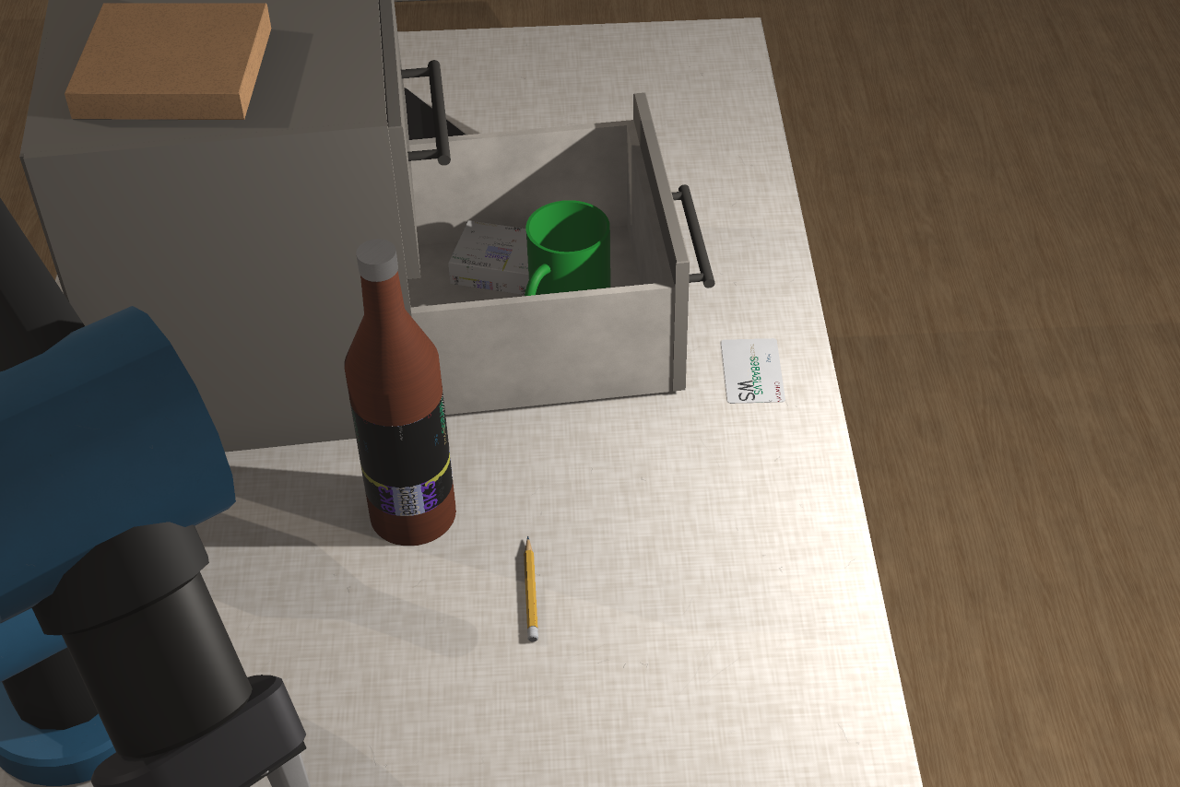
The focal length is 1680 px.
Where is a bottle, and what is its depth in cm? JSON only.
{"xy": [398, 409], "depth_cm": 133.2}
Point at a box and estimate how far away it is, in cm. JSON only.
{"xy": [170, 62], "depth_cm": 132.6}
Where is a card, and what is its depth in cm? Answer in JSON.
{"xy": [752, 370], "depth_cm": 159.5}
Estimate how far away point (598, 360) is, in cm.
152.9
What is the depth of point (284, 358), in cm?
146.2
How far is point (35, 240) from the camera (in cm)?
272.6
